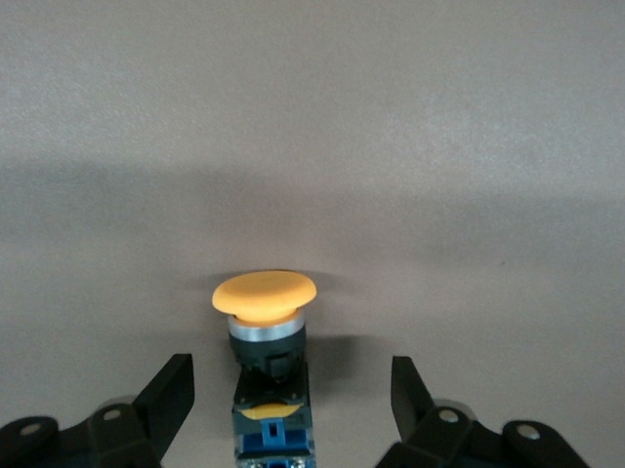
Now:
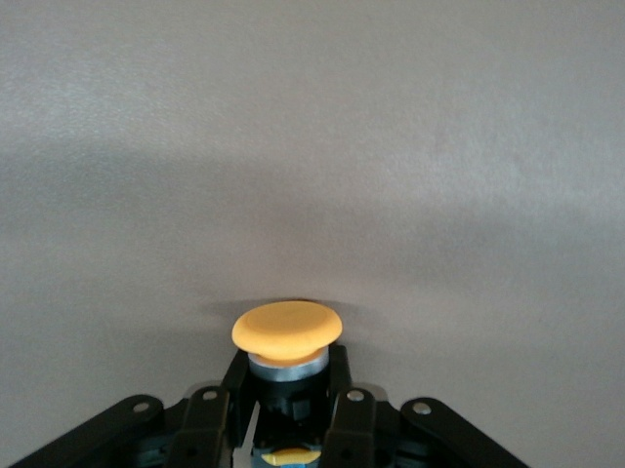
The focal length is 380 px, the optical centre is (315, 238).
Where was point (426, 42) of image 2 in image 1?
out of view
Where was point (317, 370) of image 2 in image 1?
[294, 331]
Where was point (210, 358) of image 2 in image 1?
[197, 331]
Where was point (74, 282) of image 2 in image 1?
[61, 266]
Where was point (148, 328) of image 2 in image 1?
[136, 306]
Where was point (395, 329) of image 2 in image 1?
[374, 291]
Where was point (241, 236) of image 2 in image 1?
[217, 210]
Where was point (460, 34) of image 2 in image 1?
out of view
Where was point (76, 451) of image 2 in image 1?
on the gripper
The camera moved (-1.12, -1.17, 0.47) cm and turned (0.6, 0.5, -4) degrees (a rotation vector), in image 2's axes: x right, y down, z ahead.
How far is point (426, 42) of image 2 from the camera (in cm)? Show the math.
Same point in image 1: out of view, so can't triangulate
Estimated depth ≈ 13.7 cm
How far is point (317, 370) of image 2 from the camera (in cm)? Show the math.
Same point in image 1: (294, 331)
Lens distortion: small
Without the rotation = (294, 331) rotated by (-0.6, -0.5, 4) degrees = (284, 333)
Disparity in y = 333 − 370 = -37 px
Pixels from centre = 333 − 238 = 95 px
Depth = (focal length × move down − pixels from centre × move ahead) ÷ disparity = (380 × (-1.17) − 95 × 0.47) ÷ (-37) = (-444.6 − 44.65) ÷ (-37) = -489.25 ÷ (-37) = 13.2 cm
